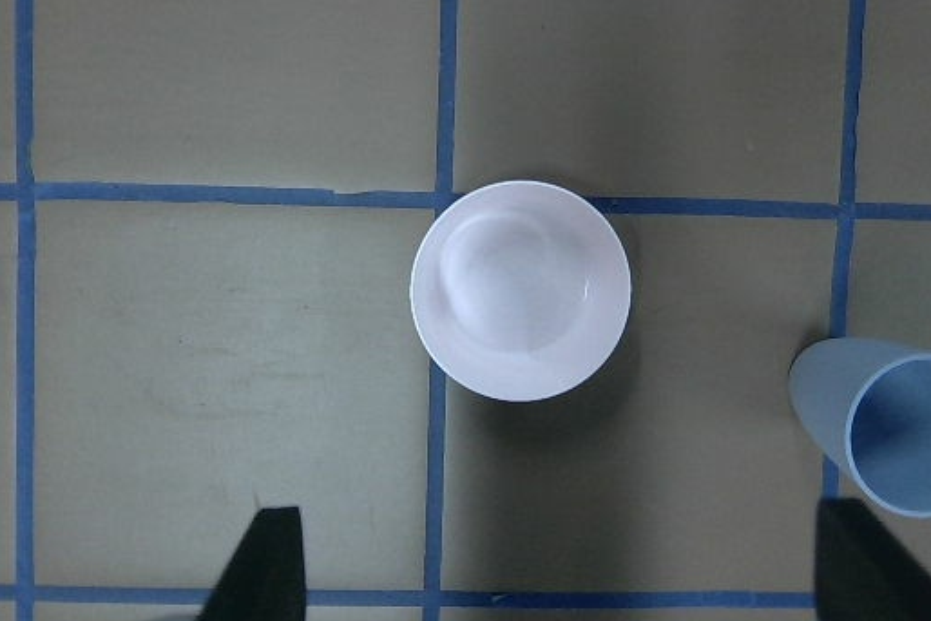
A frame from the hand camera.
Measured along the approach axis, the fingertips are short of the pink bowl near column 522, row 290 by 0.335 m.
